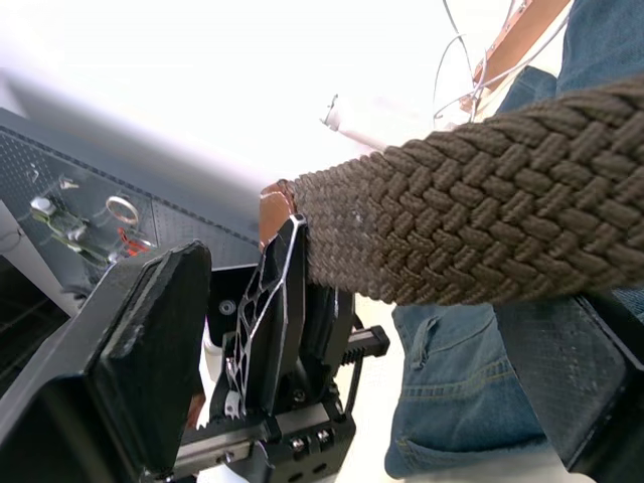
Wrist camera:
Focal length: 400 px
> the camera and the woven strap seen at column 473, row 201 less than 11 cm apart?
Yep
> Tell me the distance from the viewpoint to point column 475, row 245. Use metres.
0.063 m
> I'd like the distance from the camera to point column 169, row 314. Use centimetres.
6.9 cm
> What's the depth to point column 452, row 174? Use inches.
2.5 in
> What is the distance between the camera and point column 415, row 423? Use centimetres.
32.4 cm
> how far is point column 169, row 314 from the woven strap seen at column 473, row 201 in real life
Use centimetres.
5.4 cm
